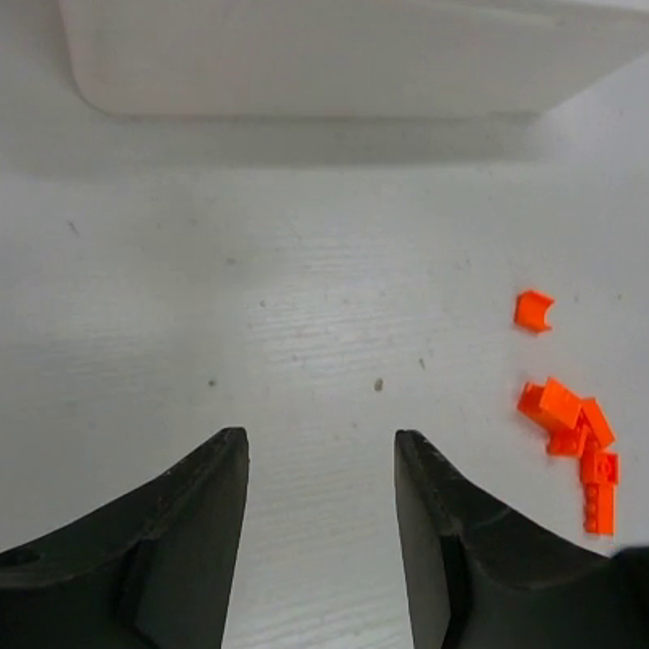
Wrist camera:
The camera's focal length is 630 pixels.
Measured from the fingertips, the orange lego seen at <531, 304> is 7.4 inches away.
